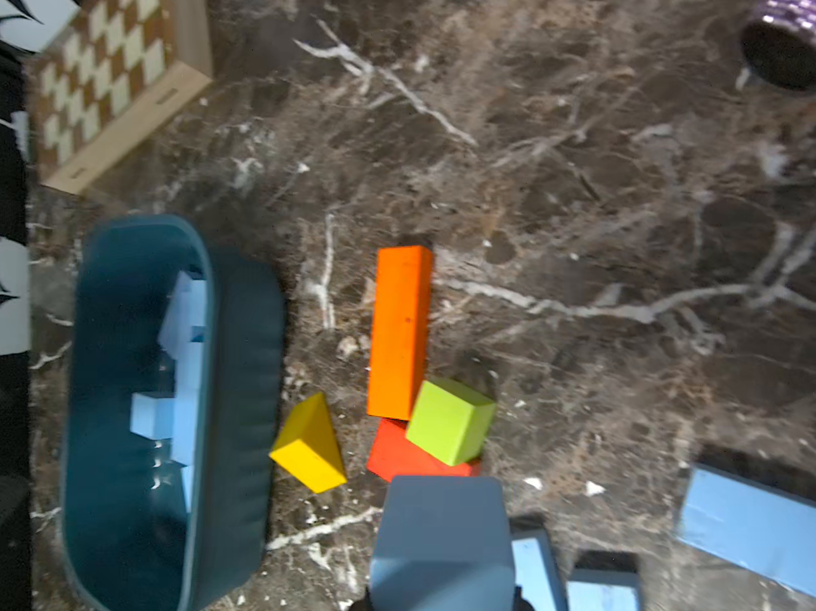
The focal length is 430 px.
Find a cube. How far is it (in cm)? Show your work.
Position in the image: (444, 558)
Edges: (371, 576), (513, 579)
Apparent size = √((513 − 371)² + (579 − 576)²) = 142 px
Real size ≈ 3.0 cm
Distance from the camera = focal length × real size / apparent size = 430 × 3.0 / 142 = 9.1 cm
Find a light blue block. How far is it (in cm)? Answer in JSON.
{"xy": [537, 577], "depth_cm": 19.6}
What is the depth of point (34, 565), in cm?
49.9
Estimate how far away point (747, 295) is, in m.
0.172
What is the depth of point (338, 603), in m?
0.273
